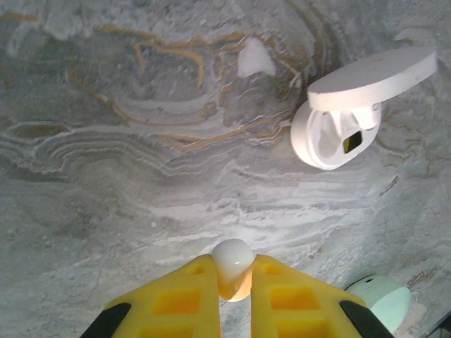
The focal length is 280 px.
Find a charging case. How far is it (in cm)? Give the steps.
Position in the image: (335, 124)
Endpoints: (300, 158), (399, 48)
Size in the image = sqrt((399 - 300)^2 + (158 - 48)^2) = 148 px
Physical size: about 7.0 cm
Depth = focal length * physical size / size in the image = 280 * 7.0 / 148 = 13.2 cm
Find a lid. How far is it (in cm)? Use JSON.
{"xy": [376, 77], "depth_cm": 10.6}
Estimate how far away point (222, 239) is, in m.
0.144
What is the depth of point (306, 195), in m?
0.167
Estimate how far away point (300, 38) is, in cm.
14.1
